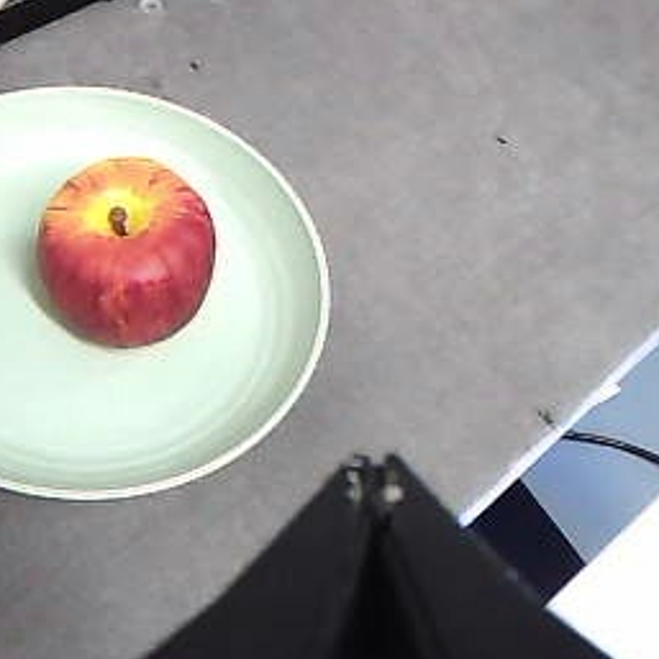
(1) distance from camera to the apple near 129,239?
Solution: 45.9 centimetres
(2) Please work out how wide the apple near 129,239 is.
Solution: 7.4 centimetres
